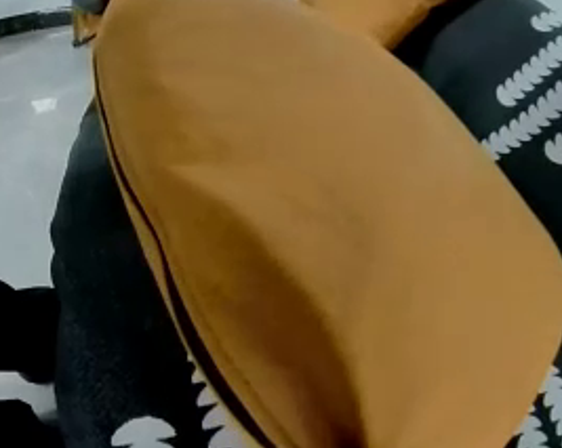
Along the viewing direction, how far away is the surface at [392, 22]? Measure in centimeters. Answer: ~51.5 cm
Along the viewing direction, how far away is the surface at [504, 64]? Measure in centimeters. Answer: ~42.9 cm
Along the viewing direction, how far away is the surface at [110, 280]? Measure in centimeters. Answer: ~26.2 cm
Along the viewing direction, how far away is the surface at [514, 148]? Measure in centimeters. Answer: ~39.2 cm
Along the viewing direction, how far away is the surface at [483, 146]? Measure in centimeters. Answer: ~43.7 cm
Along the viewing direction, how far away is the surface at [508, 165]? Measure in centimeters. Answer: ~39.6 cm
